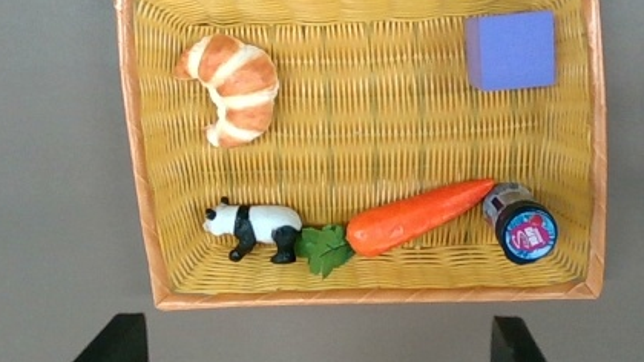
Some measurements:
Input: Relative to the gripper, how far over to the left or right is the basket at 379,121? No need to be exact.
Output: Around 0.03m right.
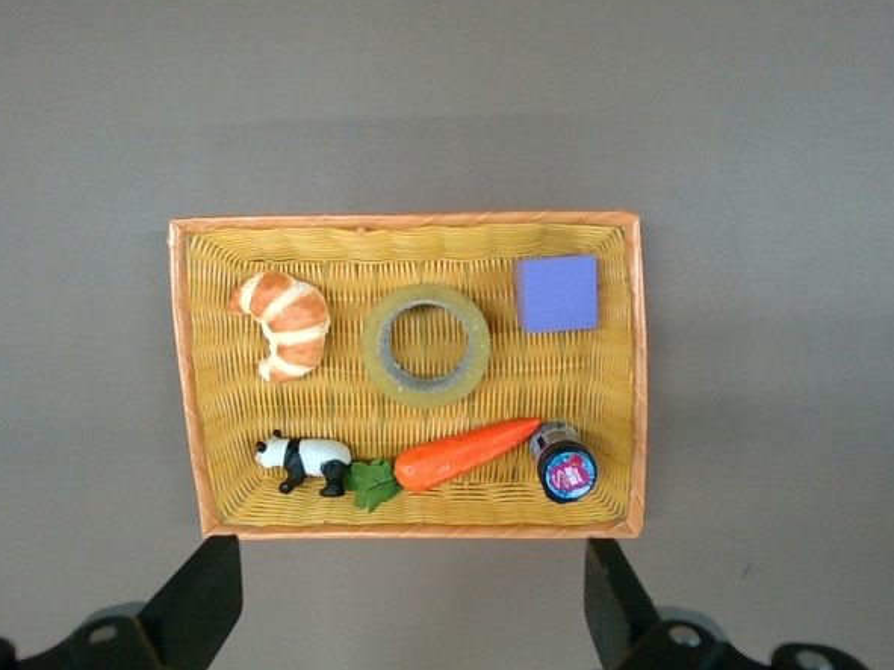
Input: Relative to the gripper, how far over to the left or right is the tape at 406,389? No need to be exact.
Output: Around 0.03m left.
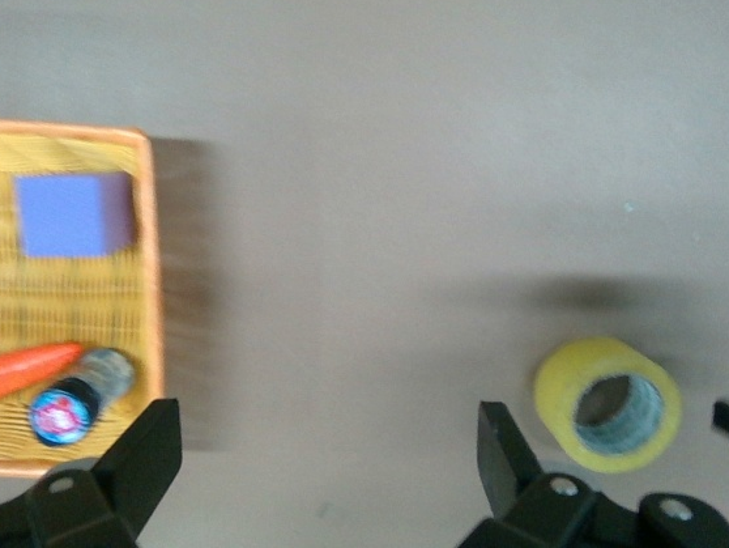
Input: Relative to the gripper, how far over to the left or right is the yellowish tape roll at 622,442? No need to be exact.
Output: Around 0.24m right.
